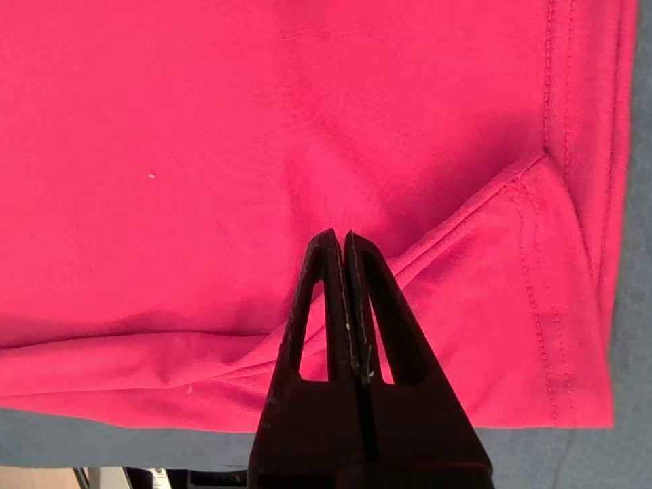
Q: Does the camera see the point at [155, 26] at a greater distance than the point at [177, 439]?
A: Nope
Q: i need the depth for the point at [549, 31]
A: 16.0 cm
Q: Check: the point at [520, 437] nearer than 50 cm to camera?
A: Yep
Q: how far away is the point at [172, 109] from the camera in this shot
A: 18.6 cm
Q: How far off is the point at [645, 152] from whoever took this picture?
A: 17.0 cm
Q: From the camera's point of view, is the point at [170, 47] more than 30 cm away?
A: Nope
